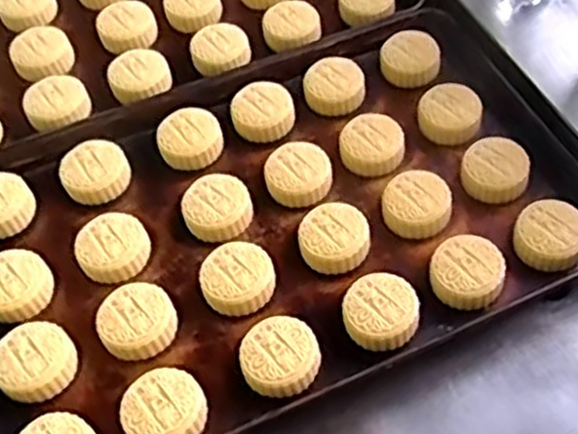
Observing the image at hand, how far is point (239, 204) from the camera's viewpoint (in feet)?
2.434

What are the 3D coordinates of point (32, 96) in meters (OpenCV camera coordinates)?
(-0.274, -0.130, 0.855)

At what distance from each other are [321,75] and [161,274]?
278 mm

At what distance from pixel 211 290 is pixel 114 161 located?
199 mm

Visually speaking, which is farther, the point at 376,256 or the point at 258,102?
the point at 258,102

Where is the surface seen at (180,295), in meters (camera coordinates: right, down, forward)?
(-0.099, 0.075, 0.715)

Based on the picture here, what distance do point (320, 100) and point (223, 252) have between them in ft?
0.723

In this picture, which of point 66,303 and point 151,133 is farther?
point 151,133

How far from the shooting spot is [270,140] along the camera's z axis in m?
0.822

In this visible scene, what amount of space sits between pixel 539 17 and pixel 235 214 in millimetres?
424

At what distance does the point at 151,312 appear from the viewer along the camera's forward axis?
674 millimetres

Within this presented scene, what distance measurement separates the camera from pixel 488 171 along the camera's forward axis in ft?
2.353

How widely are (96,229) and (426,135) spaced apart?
0.346 metres

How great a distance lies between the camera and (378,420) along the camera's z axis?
631mm

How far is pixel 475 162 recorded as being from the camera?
0.725 m

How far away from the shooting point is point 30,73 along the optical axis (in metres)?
0.917

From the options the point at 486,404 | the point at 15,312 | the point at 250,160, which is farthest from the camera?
the point at 250,160

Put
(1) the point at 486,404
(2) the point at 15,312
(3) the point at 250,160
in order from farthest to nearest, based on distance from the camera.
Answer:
(3) the point at 250,160 > (2) the point at 15,312 > (1) the point at 486,404

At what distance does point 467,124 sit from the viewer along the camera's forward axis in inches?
30.24

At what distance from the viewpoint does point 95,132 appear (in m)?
0.829

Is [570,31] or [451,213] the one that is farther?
[570,31]

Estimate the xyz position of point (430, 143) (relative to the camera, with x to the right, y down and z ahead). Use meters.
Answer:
(0.153, -0.078, 0.788)

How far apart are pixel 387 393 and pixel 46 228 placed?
0.383m
